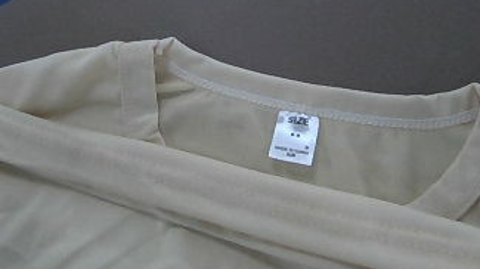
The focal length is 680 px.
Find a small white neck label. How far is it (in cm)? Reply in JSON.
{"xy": [296, 136], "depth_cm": 32.9}
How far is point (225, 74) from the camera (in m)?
0.34
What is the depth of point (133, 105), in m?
0.35
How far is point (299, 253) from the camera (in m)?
0.31
